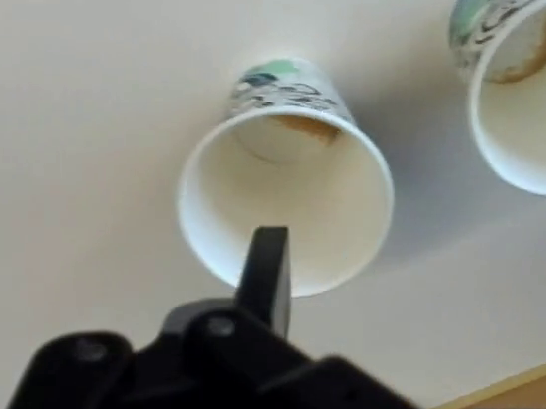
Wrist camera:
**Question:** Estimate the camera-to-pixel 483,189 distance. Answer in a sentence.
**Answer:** The z-distance from the camera to pixel 483,189 is 42.6 cm.

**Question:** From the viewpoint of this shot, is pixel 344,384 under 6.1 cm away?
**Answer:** No.

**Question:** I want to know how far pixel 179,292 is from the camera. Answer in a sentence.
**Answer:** Pixel 179,292 is at a depth of 46.6 cm.

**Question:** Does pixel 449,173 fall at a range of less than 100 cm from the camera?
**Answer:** Yes.

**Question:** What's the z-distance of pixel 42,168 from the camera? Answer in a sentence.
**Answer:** Seen from the camera, pixel 42,168 lies at a depth of 42.6 cm.

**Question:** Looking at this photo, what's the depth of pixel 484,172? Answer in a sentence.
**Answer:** The depth of pixel 484,172 is 42.0 cm.

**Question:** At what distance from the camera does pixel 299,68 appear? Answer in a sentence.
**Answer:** The estimated depth of pixel 299,68 from the camera is 37.0 cm.

